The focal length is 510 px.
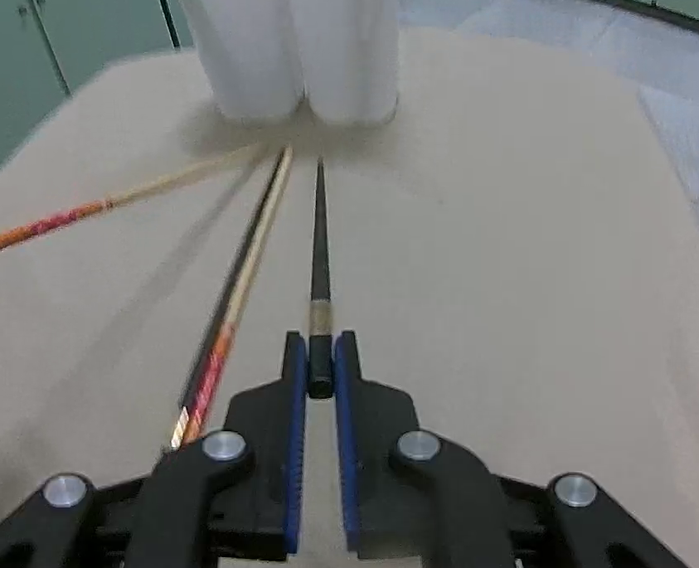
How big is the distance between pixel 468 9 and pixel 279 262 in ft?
6.19

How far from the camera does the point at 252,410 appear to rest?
0.09 m

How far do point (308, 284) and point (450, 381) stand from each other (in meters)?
0.09

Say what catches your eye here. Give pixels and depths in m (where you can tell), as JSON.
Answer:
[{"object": "black chopstick", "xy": [319, 246]}, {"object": "bench", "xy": [525, 279], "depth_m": 0.253}]

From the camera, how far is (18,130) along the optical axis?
1.26 meters

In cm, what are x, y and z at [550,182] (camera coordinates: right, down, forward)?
(12.7, -6.1, 29.8)

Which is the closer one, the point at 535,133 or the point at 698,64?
the point at 535,133

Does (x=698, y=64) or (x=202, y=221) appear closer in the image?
(x=202, y=221)

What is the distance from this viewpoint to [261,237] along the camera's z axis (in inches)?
11.42

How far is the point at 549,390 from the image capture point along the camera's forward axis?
21.2cm

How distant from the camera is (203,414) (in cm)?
22.1

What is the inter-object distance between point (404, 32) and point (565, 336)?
1.161ft

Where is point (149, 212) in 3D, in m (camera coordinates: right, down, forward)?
(-0.134, -0.046, 0.321)

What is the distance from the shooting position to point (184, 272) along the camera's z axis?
0.928 ft

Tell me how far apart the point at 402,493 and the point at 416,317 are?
0.18 m

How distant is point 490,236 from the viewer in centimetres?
27.5

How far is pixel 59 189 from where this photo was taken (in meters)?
0.35
